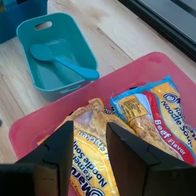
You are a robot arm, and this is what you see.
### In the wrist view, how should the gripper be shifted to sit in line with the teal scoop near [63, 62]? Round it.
0.03 metres left, 0.01 metres up.

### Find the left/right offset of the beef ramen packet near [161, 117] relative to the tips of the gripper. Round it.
0.11 metres right.

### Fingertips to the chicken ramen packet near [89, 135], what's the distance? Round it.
0.14 metres.

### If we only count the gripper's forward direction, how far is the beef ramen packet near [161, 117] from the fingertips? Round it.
0.12 metres.

